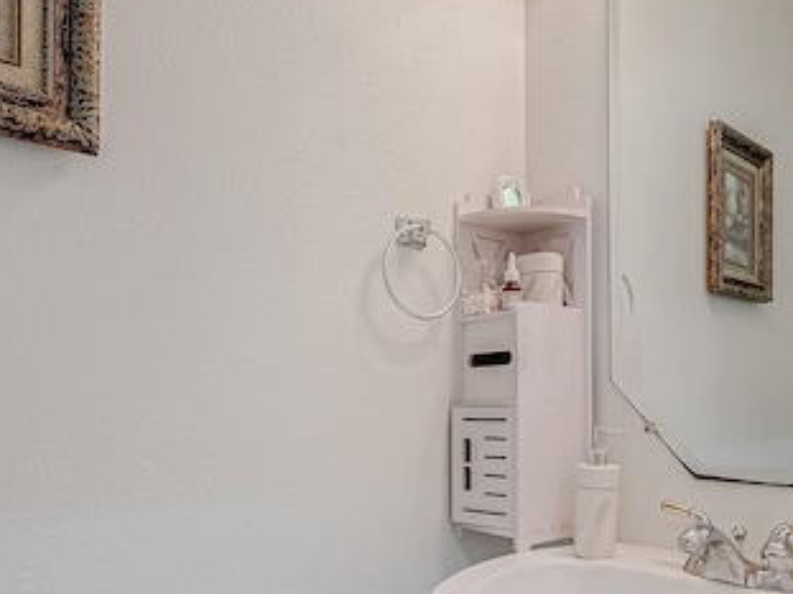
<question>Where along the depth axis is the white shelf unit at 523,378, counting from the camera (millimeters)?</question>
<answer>1166 millimeters.</answer>
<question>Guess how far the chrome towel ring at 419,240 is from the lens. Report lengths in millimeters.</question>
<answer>1207 millimeters.</answer>
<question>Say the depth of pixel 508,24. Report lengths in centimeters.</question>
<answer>136.4 centimeters.</answer>
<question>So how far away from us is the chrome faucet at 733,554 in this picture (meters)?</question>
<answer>1.016 meters.</answer>
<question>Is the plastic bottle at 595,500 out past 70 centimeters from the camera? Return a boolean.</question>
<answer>True</answer>
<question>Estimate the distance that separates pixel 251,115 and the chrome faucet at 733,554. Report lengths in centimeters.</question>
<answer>81.6 centimeters.</answer>
